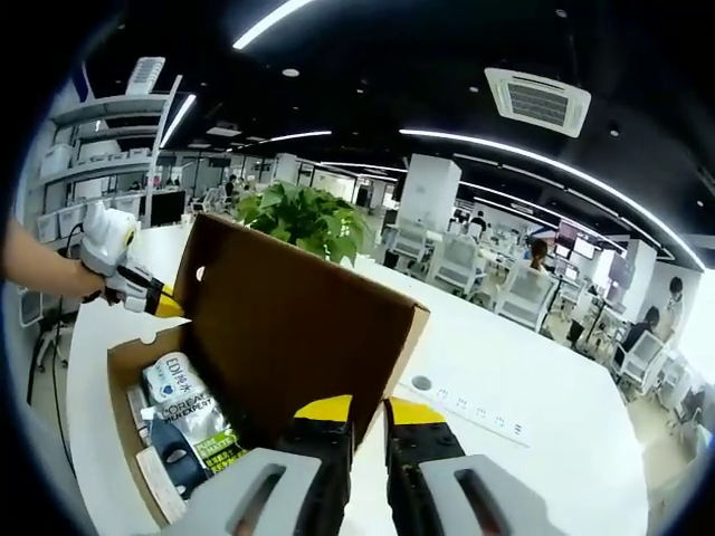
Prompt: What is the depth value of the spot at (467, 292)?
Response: 242.3 cm

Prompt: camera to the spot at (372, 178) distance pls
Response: 571.0 cm

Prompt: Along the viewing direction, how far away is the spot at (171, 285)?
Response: 49.2 cm

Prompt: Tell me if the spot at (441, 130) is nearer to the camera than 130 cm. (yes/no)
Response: no

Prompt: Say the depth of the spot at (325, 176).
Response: 572.8 cm

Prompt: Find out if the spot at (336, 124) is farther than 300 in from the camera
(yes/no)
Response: no

